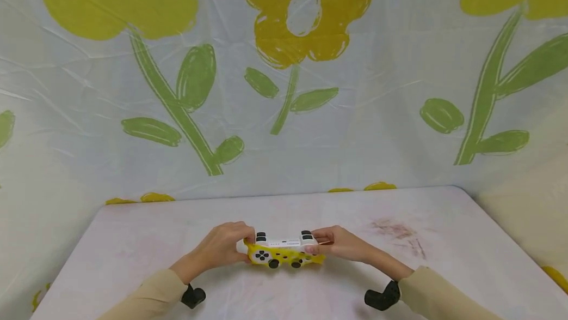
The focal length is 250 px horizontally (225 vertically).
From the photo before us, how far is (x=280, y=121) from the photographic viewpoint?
526mm

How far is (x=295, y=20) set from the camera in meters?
0.40

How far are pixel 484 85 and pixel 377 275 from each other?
0.45 meters

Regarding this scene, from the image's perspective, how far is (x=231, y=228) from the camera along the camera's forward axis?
1.482 feet

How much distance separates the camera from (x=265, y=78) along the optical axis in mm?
462

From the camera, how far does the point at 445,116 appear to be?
22.92 inches

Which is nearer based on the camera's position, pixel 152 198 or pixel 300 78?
pixel 300 78

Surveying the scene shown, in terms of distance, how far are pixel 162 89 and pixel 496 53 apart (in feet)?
2.00

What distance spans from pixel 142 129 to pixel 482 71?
676mm

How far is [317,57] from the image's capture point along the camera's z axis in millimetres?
446

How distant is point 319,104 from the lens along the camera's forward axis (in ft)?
1.67

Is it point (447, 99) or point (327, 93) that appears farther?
point (447, 99)

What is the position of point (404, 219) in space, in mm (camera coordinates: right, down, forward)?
(291, 160, 646)

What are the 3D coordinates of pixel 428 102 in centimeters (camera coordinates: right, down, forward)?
(29.2, -12.7, 55.4)

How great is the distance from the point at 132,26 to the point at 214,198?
1.581 feet

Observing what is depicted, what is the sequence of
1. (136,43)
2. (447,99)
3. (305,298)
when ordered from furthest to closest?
(447,99) > (305,298) > (136,43)

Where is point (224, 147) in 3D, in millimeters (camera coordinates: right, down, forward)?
(-137, -32, 571)

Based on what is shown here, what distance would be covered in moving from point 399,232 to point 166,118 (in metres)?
0.59

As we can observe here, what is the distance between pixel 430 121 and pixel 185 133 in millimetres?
536

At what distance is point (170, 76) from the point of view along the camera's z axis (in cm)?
45.7

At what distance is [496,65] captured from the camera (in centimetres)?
51.1

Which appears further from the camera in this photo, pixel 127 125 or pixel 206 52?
pixel 127 125

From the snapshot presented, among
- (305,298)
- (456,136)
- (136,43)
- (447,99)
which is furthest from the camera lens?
(456,136)
